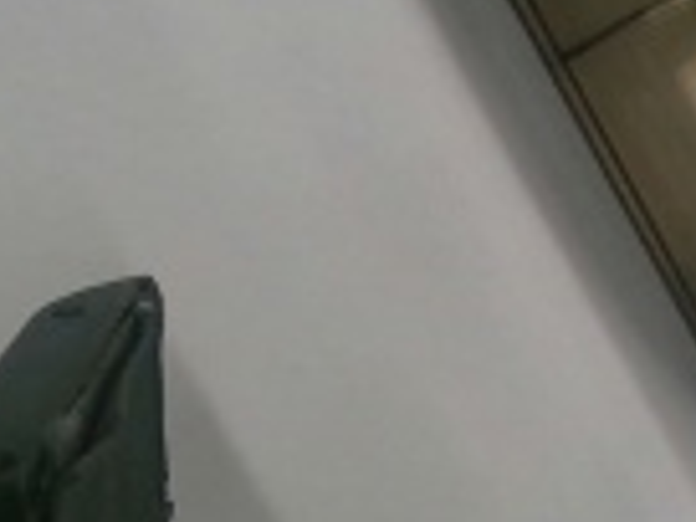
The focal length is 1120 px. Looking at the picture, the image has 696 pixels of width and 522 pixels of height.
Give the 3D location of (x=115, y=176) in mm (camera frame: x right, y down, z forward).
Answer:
(-30, -11, 142)

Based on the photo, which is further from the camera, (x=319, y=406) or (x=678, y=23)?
(x=678, y=23)

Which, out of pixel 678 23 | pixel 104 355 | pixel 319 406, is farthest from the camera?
pixel 678 23

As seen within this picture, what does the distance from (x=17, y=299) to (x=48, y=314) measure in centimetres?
4.0

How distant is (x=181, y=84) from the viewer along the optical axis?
0.153 meters

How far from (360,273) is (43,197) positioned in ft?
0.155

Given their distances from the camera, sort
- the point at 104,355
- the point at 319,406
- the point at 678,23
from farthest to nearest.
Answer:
the point at 678,23
the point at 319,406
the point at 104,355

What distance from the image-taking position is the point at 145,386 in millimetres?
91

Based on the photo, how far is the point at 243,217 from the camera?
0.152m

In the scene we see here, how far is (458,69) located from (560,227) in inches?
1.26

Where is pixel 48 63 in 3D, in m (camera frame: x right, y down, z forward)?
(-0.038, -0.025, 0.142)

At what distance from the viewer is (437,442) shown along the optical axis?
160 mm

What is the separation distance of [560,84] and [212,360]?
0.297ft

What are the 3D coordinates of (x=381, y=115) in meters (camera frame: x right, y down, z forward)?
(0.005, -0.023, 0.174)

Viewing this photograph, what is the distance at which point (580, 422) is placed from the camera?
179mm

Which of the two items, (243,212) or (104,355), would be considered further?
(243,212)

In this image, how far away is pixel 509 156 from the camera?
0.615 ft

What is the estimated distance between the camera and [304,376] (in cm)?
15.0

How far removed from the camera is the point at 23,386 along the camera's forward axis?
0.079m

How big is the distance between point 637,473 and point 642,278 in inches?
1.42

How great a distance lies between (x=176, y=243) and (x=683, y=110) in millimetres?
93

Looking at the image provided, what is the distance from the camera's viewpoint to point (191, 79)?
0.155 m

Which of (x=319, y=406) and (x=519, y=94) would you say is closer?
(x=319, y=406)
